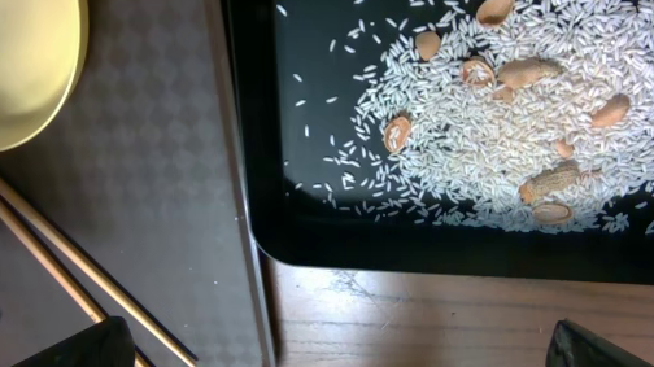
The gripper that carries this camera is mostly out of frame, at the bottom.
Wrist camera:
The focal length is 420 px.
**Question:** Along the approach direction, how far is the black tray at (310, 235) past the fingertips, in centimeters? Answer in a sentence.
**Answer:** Looking down the gripper's axis, the fingertips are behind the black tray at (310, 235) by 15.4 cm.

**Question:** Does the black tray at (310, 235) appear on the right-hand side relative to the gripper? Yes or no?
**Answer:** No

